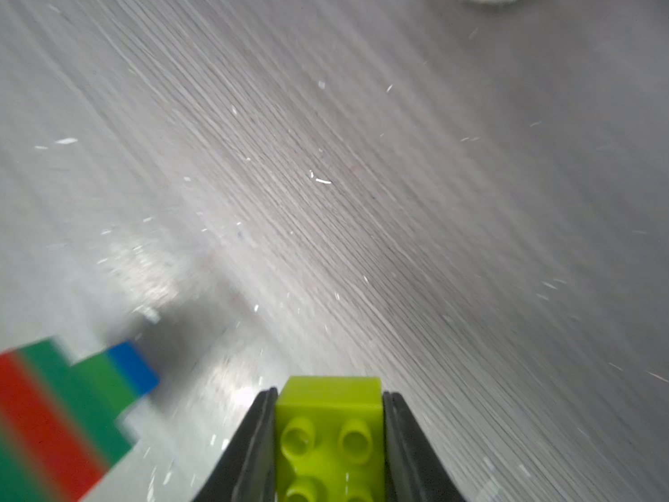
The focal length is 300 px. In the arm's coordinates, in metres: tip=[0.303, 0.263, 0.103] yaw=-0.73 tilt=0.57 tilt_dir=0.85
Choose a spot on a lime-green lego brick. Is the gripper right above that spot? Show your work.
Lime-green lego brick: pixel (329, 435)
Where the gripper would land: (339, 407)
Offset right in the picture ≈ -0.002 m
Offset up in the picture ≈ -0.002 m
Picture right, in the arm's axes = (cos(yaw), sin(yaw)) = (cos(-0.73), sin(-0.73)) = (0.745, -0.667)
Picture up, in the arm's axes = (-sin(yaw), cos(yaw)) = (0.667, 0.745)
Move = offset right * picture right + offset up * picture up = -0.002 * (0.745, -0.667) + (-0.002) * (0.667, 0.745) = (-0.003, 0.000) m
New position = tip + move = (0.303, 0.263) + (-0.003, 0.000) = (0.300, 0.263) m
Distance to move = sqrt((-0.003)^2 + 0.000^2) = 0.003 m
Lined up (within 0.02 m)? 0.003 < 0.02, so yes
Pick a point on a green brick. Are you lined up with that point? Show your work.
Green brick: pixel (77, 399)
Where the gripper would land: (339, 407)
Offset right in the picture ≈ -0.117 m
Offset up in the picture ≈ -0.015 m (measured parallel to the ground, though from here the point appears above the landing spot)
Picture right, in the arm's axes = (cos(yaw), sin(yaw)) = (cos(-0.73), sin(-0.73)) = (0.745, -0.667)
Picture up, in the arm's axes = (-sin(yaw), cos(yaw)) = (0.667, 0.745)
Move = offset right * picture right + offset up * picture up = -0.117 * (0.745, -0.667) + (-0.015) * (0.667, 0.745) = (-0.097, 0.067) m
New position = tip + move = (0.303, 0.263) + (-0.097, 0.067) = (0.206, 0.330) m
Distance to move = sqrt((-0.097)^2 + 0.067^2) = 0.118 m
Lined up (within 0.02 m)? 0.118 >= 0.02, so no
